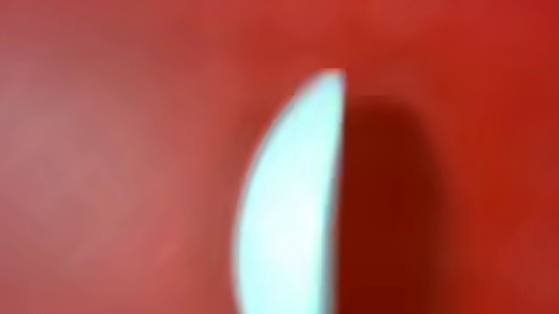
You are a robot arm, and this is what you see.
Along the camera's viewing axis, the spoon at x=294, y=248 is 0.085 m out.
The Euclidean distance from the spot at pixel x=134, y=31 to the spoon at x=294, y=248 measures 0.056 m.
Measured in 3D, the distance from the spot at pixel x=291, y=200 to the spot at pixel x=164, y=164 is 0.031 m.
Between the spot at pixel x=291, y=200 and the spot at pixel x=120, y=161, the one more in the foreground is the spot at pixel x=291, y=200.
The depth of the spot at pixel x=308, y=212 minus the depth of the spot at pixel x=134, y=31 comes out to -0.026 m.
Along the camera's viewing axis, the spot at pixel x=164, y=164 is 0.107 m out.
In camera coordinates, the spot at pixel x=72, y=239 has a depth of 0.109 m.
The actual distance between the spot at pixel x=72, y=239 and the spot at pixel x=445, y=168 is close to 0.072 m.
